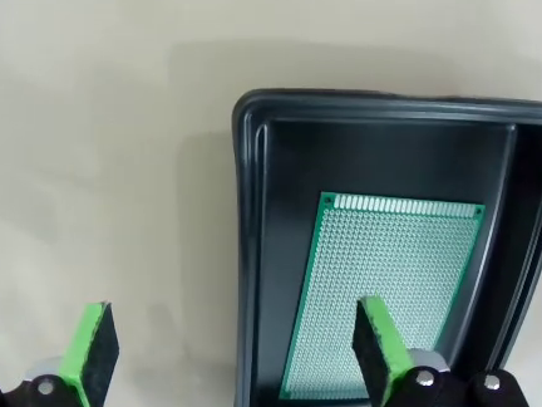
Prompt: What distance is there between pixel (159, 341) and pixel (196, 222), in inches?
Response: 2.7

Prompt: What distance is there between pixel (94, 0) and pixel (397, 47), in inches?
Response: 4.6

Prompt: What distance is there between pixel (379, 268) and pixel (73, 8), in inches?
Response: 6.7

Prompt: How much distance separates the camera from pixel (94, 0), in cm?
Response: 14.6

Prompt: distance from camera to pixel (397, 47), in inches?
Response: 6.5

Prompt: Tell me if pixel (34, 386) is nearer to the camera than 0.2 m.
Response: Yes.

